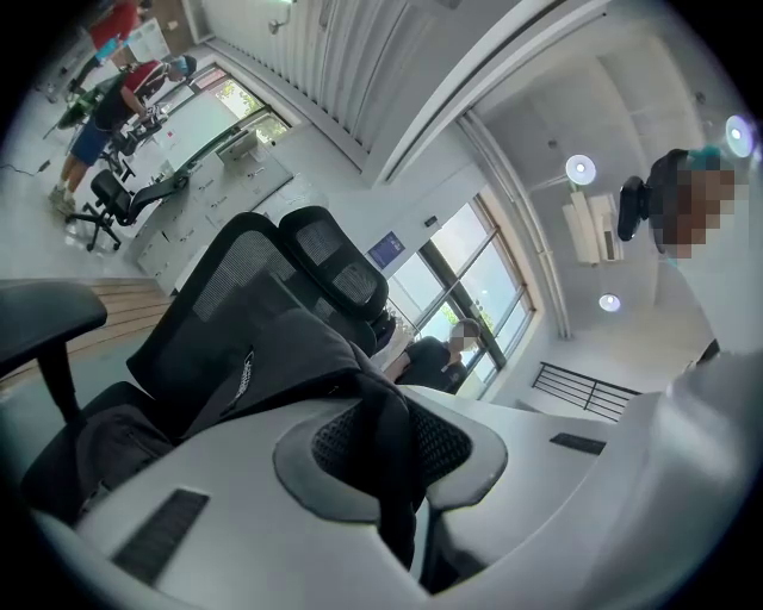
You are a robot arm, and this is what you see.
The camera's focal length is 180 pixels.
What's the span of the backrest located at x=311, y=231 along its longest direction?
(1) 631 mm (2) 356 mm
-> (2)
